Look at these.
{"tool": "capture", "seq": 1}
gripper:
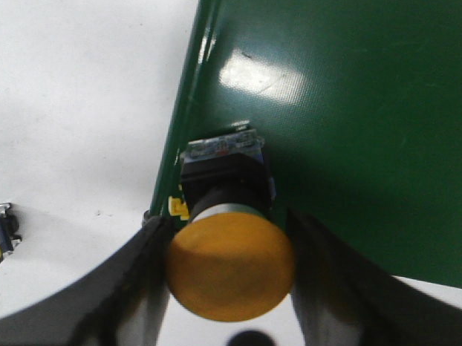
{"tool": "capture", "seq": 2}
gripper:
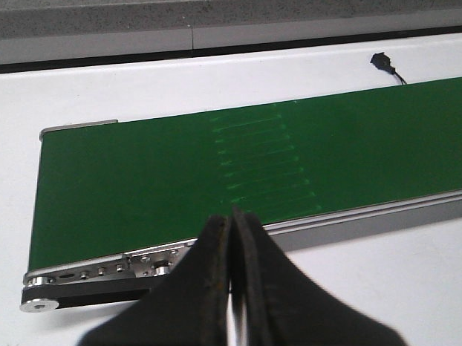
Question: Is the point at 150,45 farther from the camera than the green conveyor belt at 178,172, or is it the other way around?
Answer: point at 150,45

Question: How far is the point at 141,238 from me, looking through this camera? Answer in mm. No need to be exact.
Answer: 316

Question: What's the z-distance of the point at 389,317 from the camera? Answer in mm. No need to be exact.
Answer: 355

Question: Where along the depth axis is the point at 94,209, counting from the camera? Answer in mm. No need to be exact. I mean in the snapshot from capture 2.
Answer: 331

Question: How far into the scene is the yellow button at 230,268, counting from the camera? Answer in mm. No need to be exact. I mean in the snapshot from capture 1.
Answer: 103

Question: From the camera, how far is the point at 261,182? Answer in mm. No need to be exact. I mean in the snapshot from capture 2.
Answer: 354

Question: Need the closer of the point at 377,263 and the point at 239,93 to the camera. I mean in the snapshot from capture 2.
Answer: point at 377,263

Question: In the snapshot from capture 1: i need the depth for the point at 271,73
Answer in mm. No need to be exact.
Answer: 166

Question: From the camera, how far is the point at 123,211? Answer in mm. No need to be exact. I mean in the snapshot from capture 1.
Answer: 254

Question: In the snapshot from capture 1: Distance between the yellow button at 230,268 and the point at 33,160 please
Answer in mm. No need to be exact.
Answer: 190

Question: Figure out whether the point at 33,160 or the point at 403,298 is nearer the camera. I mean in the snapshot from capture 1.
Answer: point at 403,298

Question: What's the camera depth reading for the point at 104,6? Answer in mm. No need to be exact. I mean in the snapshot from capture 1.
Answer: 214

